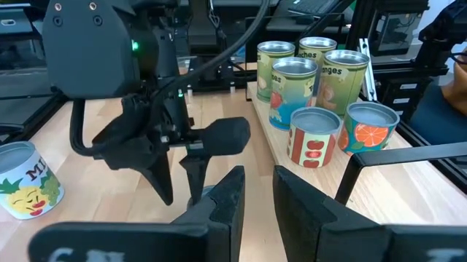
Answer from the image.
How distant is the pineapple can seen at (x=31, y=188) from the gripper fingertips? Measure in millimetres. Roughly is fine.
Answer:
331 mm.
